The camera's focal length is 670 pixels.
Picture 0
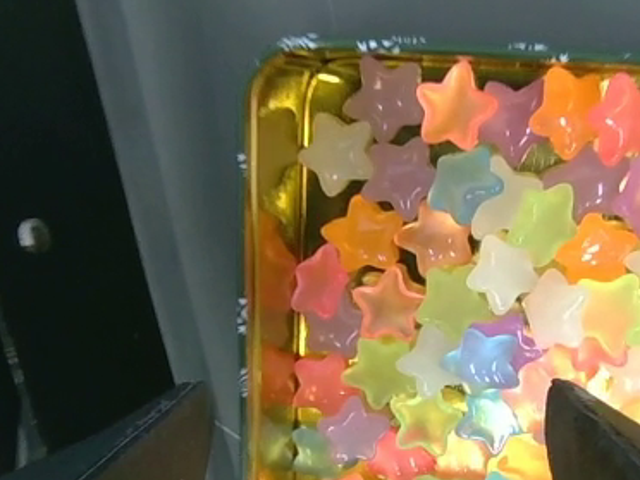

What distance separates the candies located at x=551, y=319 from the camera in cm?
Its depth is about 17.2 cm.
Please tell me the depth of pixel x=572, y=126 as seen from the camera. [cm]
Roughly 16.1 cm.
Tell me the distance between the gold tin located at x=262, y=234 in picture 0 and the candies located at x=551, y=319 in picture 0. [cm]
The distance is about 7.8 cm.
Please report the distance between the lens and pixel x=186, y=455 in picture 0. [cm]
Somewhere near 12.5 cm.
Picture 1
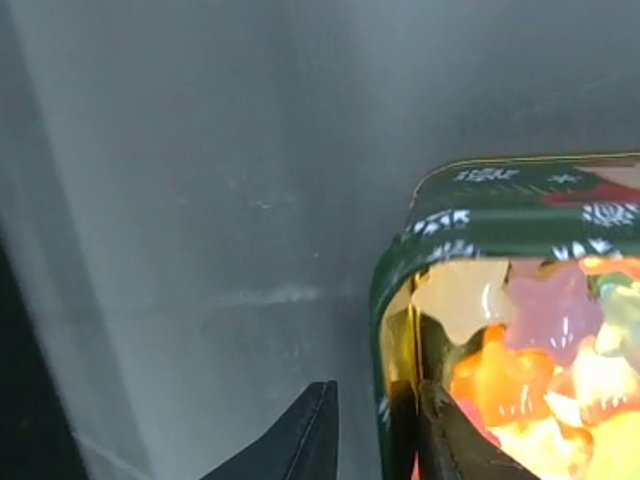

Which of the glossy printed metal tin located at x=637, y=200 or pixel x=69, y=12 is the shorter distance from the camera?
Looks like the glossy printed metal tin located at x=637, y=200.
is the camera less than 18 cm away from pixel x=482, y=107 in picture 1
yes
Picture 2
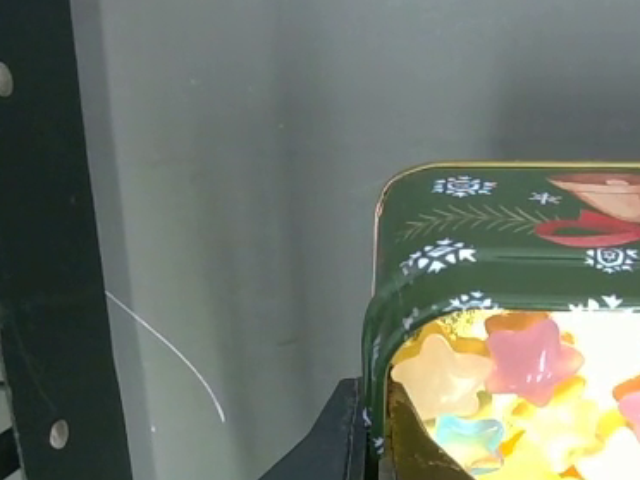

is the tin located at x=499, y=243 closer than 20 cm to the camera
yes
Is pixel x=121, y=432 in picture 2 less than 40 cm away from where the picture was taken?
yes
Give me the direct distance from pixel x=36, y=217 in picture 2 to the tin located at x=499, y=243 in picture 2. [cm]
roughly 13.2 cm
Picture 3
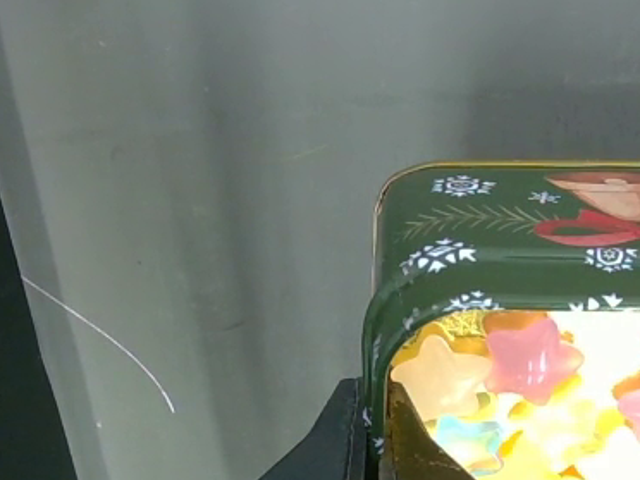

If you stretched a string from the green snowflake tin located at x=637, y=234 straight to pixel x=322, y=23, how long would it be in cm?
I'd say 12.0 cm.
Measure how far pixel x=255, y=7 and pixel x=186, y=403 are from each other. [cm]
Somewhere around 13.0 cm.
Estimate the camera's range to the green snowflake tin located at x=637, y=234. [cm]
10.7 cm from the camera.
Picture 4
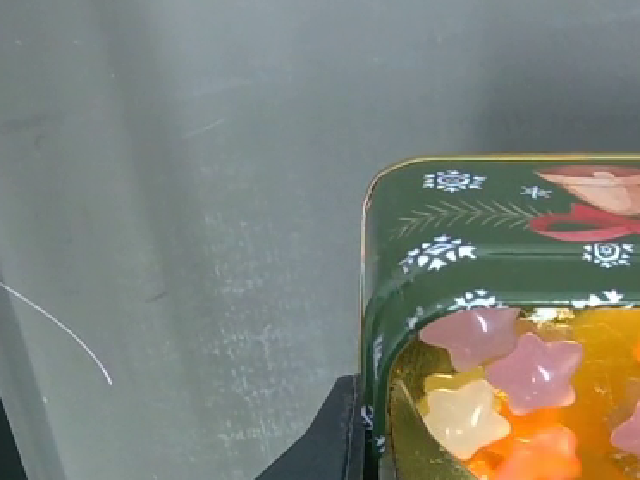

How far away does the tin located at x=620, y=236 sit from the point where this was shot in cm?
It's roughly 10.7 cm from the lens.
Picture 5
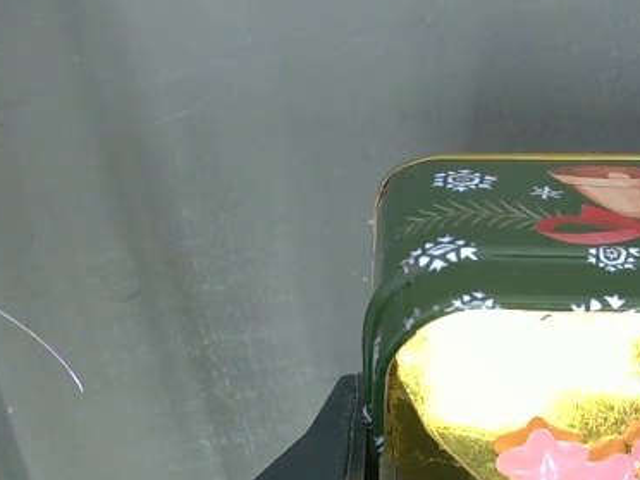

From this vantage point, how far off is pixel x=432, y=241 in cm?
Roughly 10.3 cm.
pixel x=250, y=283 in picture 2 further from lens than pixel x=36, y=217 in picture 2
yes
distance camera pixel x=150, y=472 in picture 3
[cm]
About 24.1 cm.
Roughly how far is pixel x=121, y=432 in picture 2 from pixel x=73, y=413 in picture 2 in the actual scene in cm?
About 2.9 cm, straight-line.
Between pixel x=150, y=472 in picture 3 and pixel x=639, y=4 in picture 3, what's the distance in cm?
Estimated: 22.0 cm.
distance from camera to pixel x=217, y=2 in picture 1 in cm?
Maybe 13.5 cm.
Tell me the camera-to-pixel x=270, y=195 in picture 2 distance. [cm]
23.2 cm.
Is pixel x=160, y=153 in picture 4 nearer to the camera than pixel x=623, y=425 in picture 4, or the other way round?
I'd say pixel x=623, y=425 in picture 4.
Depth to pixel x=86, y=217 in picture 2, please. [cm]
Estimated at 21.0 cm.
